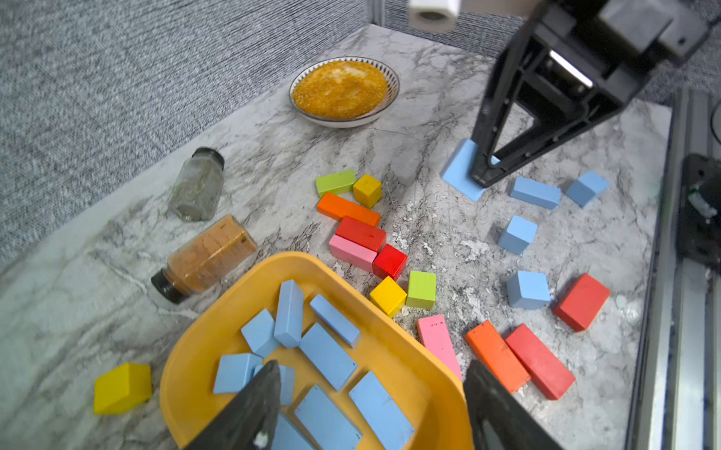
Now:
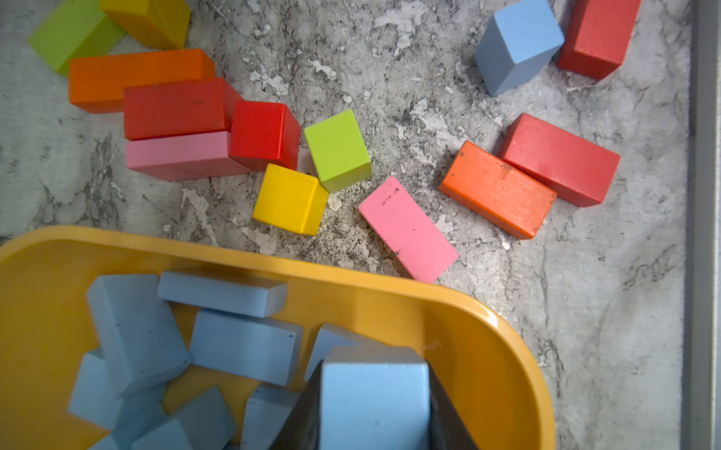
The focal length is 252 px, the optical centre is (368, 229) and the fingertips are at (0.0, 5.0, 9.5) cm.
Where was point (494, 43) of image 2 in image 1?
[515, 282]
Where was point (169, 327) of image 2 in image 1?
[301, 321]
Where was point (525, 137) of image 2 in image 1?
[521, 337]
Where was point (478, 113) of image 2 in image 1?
[500, 310]
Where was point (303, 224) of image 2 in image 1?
[390, 310]
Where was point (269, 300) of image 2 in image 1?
[356, 336]
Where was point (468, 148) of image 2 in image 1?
[487, 324]
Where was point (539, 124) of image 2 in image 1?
[531, 334]
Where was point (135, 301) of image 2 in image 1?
[298, 299]
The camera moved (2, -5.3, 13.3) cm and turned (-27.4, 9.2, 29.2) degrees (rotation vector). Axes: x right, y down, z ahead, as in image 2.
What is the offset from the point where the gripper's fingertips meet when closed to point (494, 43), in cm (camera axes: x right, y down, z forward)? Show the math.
Match in image 1: (515, 282)
Lens distortion: small, but non-square pixels can throw off triangulation
Depth ≈ 14.2 cm
Right of the camera ≈ 7.1 cm
Down from the camera ≈ -9.8 cm
From the fingertips = (right, down, depth) - fingertips = (7.1, -9.8, 14.2) - (0.0, 5.0, 9.5) = (7.1, -14.8, 4.7) cm
Would the fingertips close on that exact spot? no
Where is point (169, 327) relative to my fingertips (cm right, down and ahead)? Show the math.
Match in image 1: (301, 321)
Lens distortion: small
Corrected for the turn = (301, 321) rotated by (27.4, -9.2, -29.2) degrees = (287, 233)
Shift in x = 287 - 169 = 118 px
Pixels from centre = 287 - 368 = -81 px
Depth = (focal length · move right - pixels from centre · move ahead) / shift = (252 · 2 - (-81) · 13.3) / 118 = (504 - (-1077.3)) / 118 = 1581.3 / 118 = 13.4 cm
Right of the camera ≈ -10.6 cm
Down from the camera ≈ 4.9 cm
From the fingertips = (right, down, depth) - fingertips = (-10.6, 4.9, 13.4) - (0.0, 5.0, 9.5) = (-10.6, -0.1, 3.9) cm
Would the fingertips close on that exact spot? no
